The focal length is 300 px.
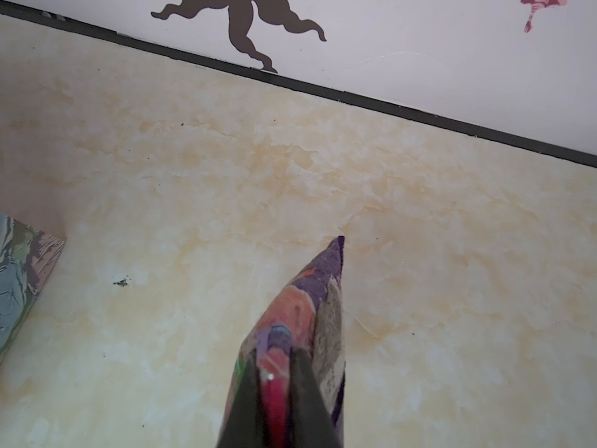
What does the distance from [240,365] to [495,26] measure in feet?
1.428

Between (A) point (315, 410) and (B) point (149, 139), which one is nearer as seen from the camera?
(A) point (315, 410)

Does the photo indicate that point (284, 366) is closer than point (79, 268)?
Yes

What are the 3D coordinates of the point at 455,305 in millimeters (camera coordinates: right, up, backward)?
(159, -76, -329)

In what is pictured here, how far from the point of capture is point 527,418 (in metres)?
0.301

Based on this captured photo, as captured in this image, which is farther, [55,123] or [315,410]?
[55,123]

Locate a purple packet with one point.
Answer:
(320, 301)

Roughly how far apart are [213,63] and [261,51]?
78 mm

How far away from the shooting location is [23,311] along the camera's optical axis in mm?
254

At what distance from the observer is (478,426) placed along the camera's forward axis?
292mm

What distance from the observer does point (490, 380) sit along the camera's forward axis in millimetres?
308

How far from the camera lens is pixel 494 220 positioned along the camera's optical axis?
0.373m

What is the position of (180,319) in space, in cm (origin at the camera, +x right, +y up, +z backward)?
(-11.4, -8.3, -28.7)

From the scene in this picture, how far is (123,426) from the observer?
0.827ft

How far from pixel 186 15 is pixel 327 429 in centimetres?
48.7

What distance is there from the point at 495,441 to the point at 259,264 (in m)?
0.251

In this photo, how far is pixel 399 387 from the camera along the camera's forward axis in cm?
29.3

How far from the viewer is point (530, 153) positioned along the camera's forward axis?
421mm
